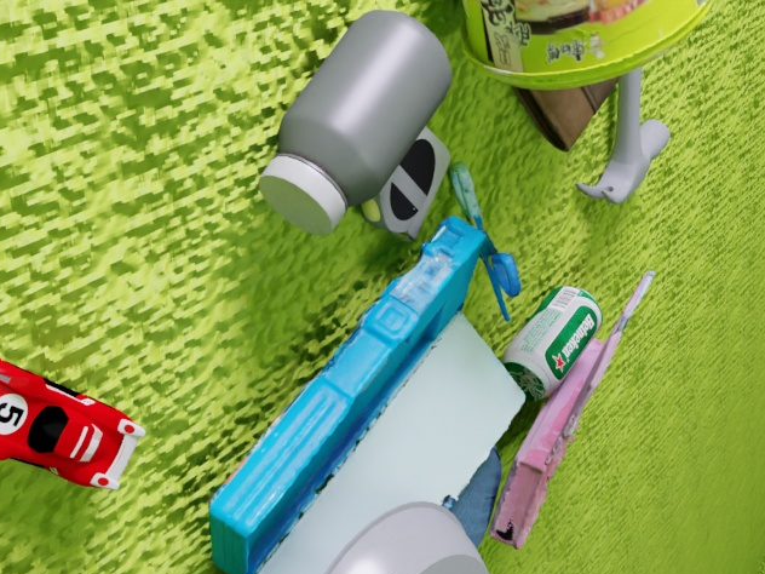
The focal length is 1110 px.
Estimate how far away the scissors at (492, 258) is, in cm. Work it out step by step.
Edges: (450, 165), (510, 318)
Actual size parallel to the image plane ≈ 10.8 cm
Size in pixels = √((510 − 450)² + (318 − 165)²) = 164 px
Depth = focal length × actual size / size in pixels = 1110 × 10.8 / 164 = 73.1 cm
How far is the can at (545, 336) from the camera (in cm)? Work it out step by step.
Edges: (589, 293), (521, 388)
Actual size parallel to the image plane ≈ 9.7 cm
Size in pixels = √((589 − 521)² + (388 − 293)²) = 117 px
Depth = focal length × actual size / size in pixels = 1110 × 9.7 / 117 = 92.0 cm
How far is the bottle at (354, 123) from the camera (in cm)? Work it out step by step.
Edges: (385, 9), (386, 230)
Actual size parallel to the image plane ≈ 11.0 cm
Size in pixels = √((386 − 385)² + (230 − 9)²) = 221 px
Depth = focal length × actual size / size in pixels = 1110 × 11.0 / 221 = 55.2 cm
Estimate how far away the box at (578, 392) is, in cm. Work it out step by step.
Edges: (647, 271), (512, 546)
Actual size parallel to the image plane ≈ 25.7 cm
Size in pixels = √((647 − 512)² + (546 − 271)²) = 306 px
Depth = focal length × actual size / size in pixels = 1110 × 25.7 / 306 = 93.2 cm
